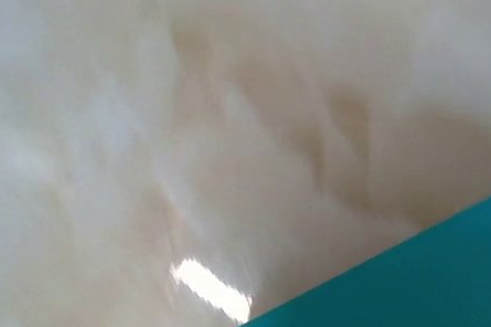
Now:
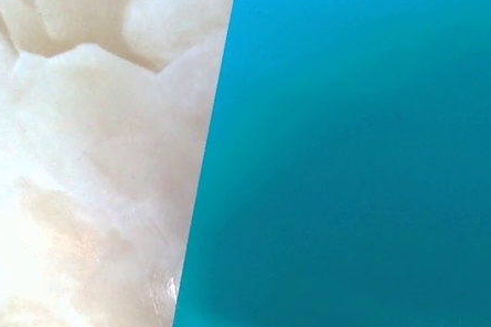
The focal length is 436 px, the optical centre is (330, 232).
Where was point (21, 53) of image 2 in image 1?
[325, 196]
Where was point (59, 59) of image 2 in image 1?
[366, 219]
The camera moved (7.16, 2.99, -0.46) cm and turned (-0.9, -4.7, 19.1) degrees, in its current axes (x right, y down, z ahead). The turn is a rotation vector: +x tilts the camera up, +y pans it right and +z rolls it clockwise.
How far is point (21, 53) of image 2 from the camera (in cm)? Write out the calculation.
In image 1: (325, 196)
Lens distortion: small
With the camera's turn undone = (325, 196) rotated by (0.9, 4.7, -19.1) degrees = (347, 187)
Disparity in x = 347 - 21 = 326 px
Pixels from centre = 347 - 330 = 17 px
Depth = (focal length * move right - pixels from centre * move ahead) / disparity = (436 * 7.16 - 17 * (-0.46)) / 326 = (3121.76 - (-7.82)) / 326 = 3129.58 / 326 = 9.6 cm
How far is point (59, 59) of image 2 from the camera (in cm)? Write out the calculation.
In image 1: (366, 219)
Lens distortion: small
With the camera's turn undone = (366, 219) rotated by (0.9, 4.7, -19.1) degrees = (394, 195)
Disparity in x = 394 - 59 = 335 px
Pixels from centre = 394 - 330 = 64 px
Depth = (focal length * move right - pixels from centre * move ahead) / disparity = (436 * 7.16 - 64 * (-0.46)) / 335 = (3121.76 - (-29.44)) / 335 = 3151.2 / 335 = 9.4 cm
